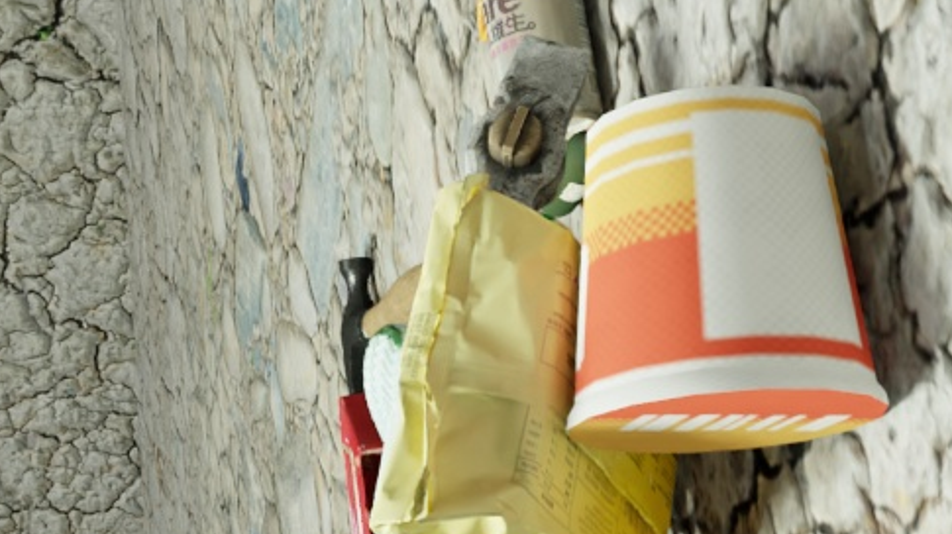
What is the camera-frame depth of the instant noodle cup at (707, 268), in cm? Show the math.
Opposite edges: (726, 86), (726, 451)
Physical size across the line of sight ≈ 14.5 cm
Apparent size = 451 - 86 = 365 px
Focal length ≈ 1800 px
Distance = focal length · physical size / apparent size = 1800 · 14.5 / 365 = 71.5 cm
